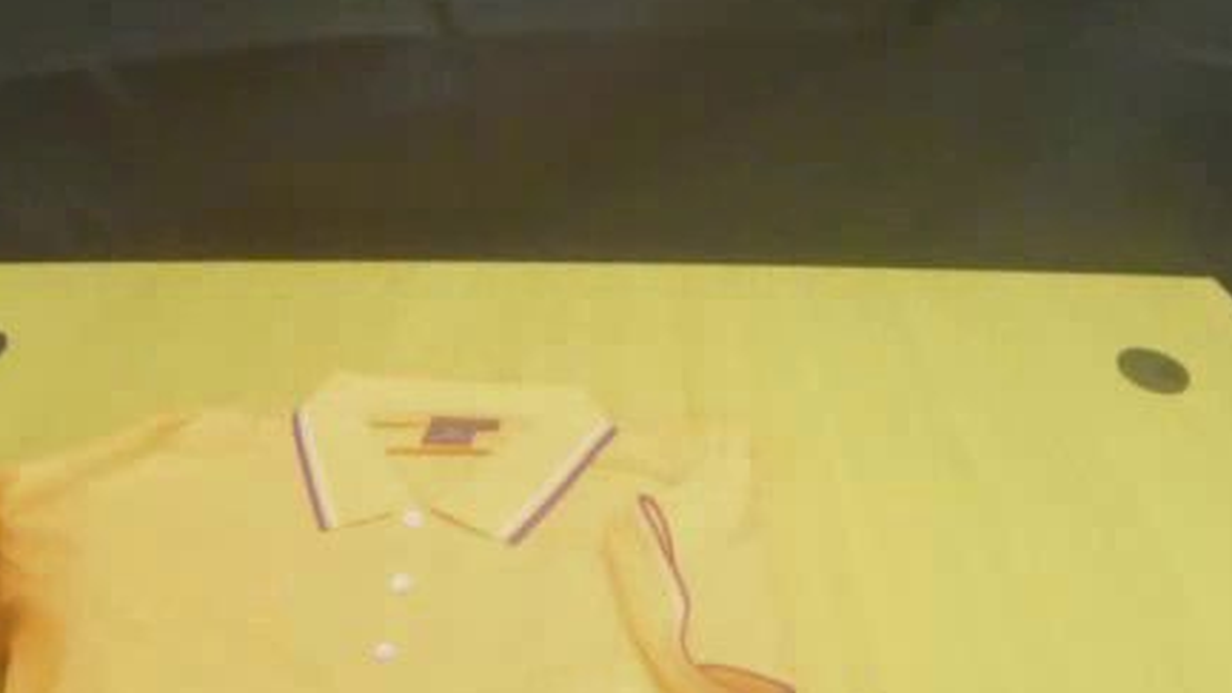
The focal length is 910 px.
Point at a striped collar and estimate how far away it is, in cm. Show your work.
Position in the image: (454, 446)
Edge pixels: (298, 450), (583, 468)
Size in the image = sqrt((583 - 298)^2 + (468 - 450)^2) = 286 px
Actual size ≈ 15.6 cm
Distance = focal length * actual size / size in the image = 910 * 15.6 / 286 = 49.6 cm
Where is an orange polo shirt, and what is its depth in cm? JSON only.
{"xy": [429, 554], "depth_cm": 41.7}
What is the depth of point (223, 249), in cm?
70.3
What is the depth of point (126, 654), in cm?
34.6
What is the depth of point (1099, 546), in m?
0.418
